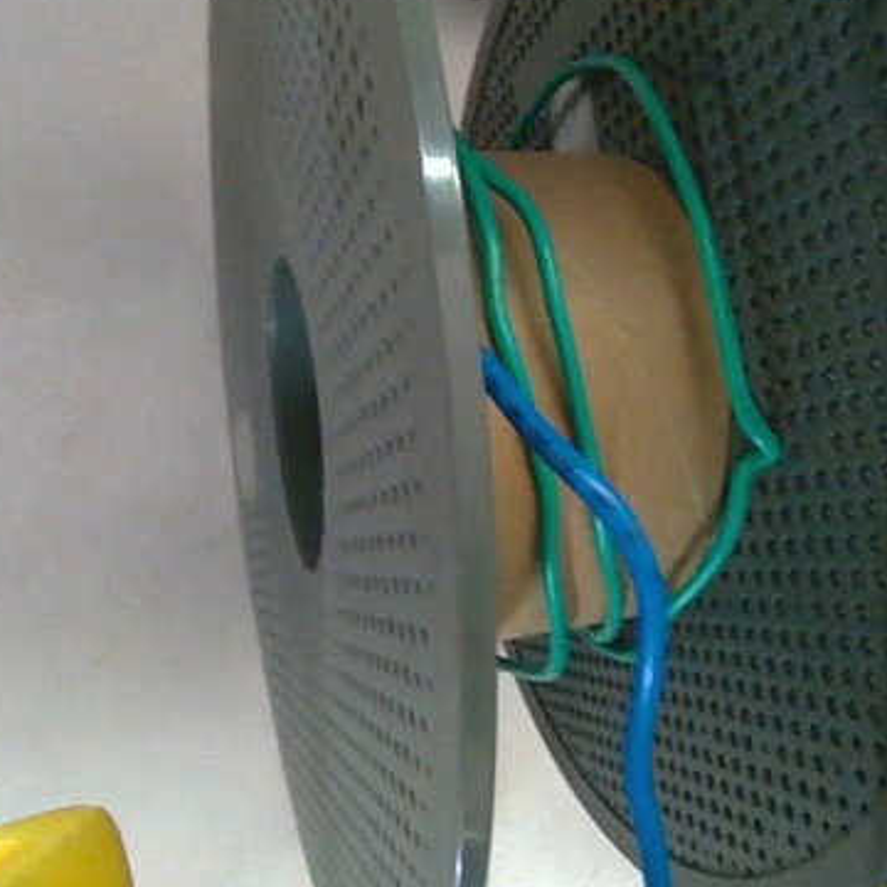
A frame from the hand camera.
Q1. Does a leftward nudge carry the brown cardboard core near (619, 225) toward the centre or away from the centre of the image? Answer in JSON.
A1. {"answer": "toward the centre"}

Q2. To put the thin disc near (816, 40) on the opposite side of the brown cardboard core near (619, 225) in the camera's view, should it be moved left or right? Answer in JSON.
A2. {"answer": "left"}

Q3. Would the thin disc near (816, 40) have a bigger row number than the brown cardboard core near (619, 225) in an image array where row 0 is the top? Answer in JSON.
A3. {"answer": "no"}

